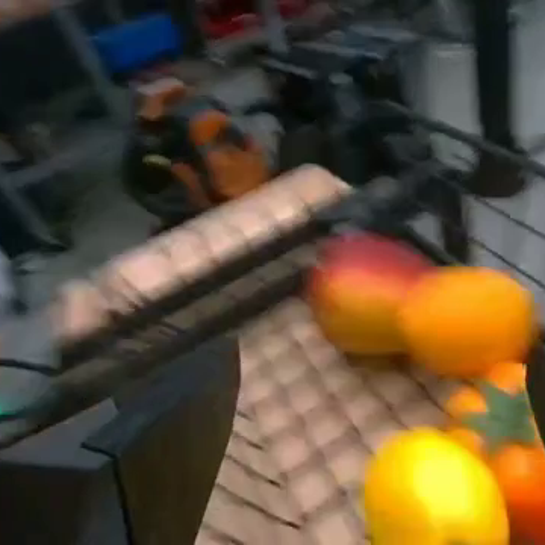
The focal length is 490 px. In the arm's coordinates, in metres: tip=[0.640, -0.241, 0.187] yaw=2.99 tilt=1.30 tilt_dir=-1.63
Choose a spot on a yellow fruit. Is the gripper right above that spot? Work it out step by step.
Yellow fruit: at (432, 485)
Going straight down, the gripper lands at: (447, 524)
Gap right in the picture ~ -0.002 m
Gap up in the picture ~ 0.013 m
Picture right, in the arm's axes = (cos(yaw), sin(yaw)) = (cos(2.99), sin(2.99)) = (-0.989, 0.151)
Picture up, in the arm's axes = (-sin(yaw), cos(yaw)) = (-0.151, -0.989)
Move = gap right * picture right + gap up * picture up = -0.002 * (-0.989, 0.151) + 0.013 * (-0.151, -0.989) = (0.000, -0.013) m
Goal = tip + move = (0.640, -0.241) + (0.000, -0.013) = (0.640, -0.254) m
Length of the move = sqrt(0.000**2 + (-0.013)**2) = 0.013 m
Lined up (within 0.02 m)? 0.013 < 0.02, so yes
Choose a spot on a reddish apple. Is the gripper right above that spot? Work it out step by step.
Reddish apple: at (364, 288)
Going straight down, the gripper lands at: (447, 524)
Gap right in the picture ~ -0.027 m
Gap up in the picture ~ 0.152 m
Picture right, in the arm's axes = (cos(yaw), sin(yaw)) = (cos(2.99), sin(2.99)) = (-0.989, 0.151)
Picture up, in the arm's axes = (-sin(yaw), cos(yaw)) = (-0.151, -0.989)
Move = gap right * picture right + gap up * picture up = -0.027 * (-0.989, 0.151) + 0.152 * (-0.151, -0.989) = (0.004, -0.154) m
Goal = tip + move = (0.640, -0.241) + (0.004, -0.154) = (0.644, -0.395) m
Length of the move = sqrt(0.004**2 + (-0.154)**2) = 0.154 m
Lined up (within 0.02 m)? 0.154 >= 0.02, so no
